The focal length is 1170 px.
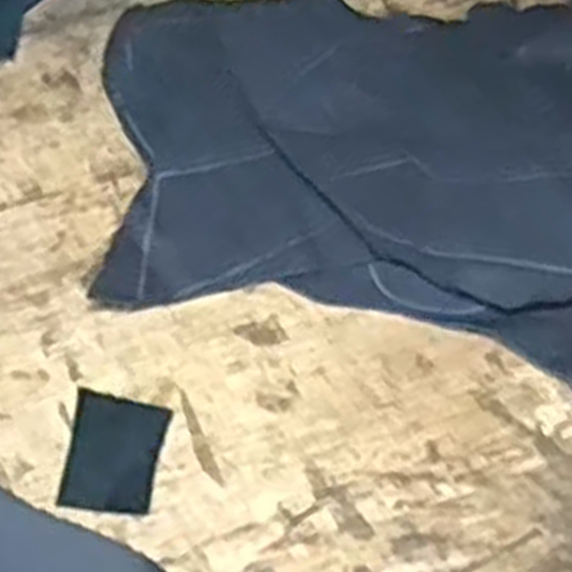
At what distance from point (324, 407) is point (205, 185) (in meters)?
0.129

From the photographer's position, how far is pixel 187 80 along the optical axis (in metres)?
0.586

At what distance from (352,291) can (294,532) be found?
0.388 ft

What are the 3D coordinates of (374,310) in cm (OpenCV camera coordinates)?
(3.8, 1.1, 50.2)

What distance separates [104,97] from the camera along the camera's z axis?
58.6cm

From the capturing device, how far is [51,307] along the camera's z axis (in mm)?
501

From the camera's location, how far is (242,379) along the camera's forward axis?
18.90 inches

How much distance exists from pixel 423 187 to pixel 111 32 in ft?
0.637

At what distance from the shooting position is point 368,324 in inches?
19.57

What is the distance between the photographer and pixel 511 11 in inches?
24.96

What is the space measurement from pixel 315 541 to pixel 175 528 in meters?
0.053

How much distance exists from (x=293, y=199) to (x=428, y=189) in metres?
0.062

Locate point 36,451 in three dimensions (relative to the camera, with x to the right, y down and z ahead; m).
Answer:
(-0.097, 0.064, 0.454)

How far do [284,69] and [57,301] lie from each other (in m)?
0.170

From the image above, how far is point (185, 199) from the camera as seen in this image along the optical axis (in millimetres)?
535

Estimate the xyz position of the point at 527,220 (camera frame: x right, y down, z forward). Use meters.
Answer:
(0.106, -0.029, 0.517)

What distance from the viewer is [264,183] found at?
1.768 feet

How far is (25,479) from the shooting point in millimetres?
446
